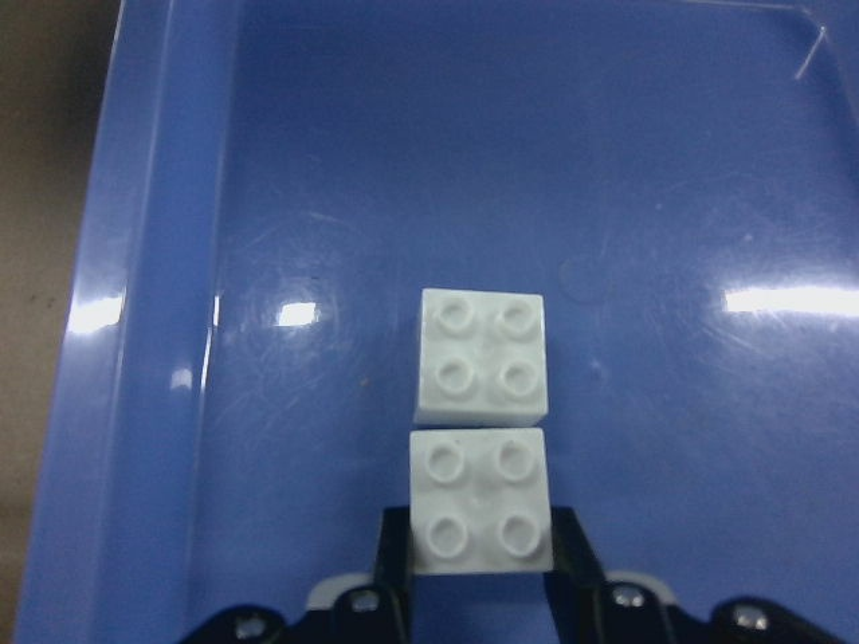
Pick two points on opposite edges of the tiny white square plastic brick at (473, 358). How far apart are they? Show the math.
Real span: about 3.2 cm
Edge pixels: (420, 356), (545, 361)
Apparent span = sqrt((545 - 420)^2 + (361 - 356)^2) = 125 px
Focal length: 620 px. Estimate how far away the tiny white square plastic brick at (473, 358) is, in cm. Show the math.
Distance = focal length * real span / apparent span = 620 * 3.2 / 125 = 15.9 cm
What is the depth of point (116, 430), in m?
0.14
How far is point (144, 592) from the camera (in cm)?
14.0
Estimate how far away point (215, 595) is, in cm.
14.9
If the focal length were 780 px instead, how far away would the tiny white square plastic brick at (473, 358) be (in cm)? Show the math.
Distance = focal length * real span / apparent span = 780 * 3.2 / 125 = 20.0 cm
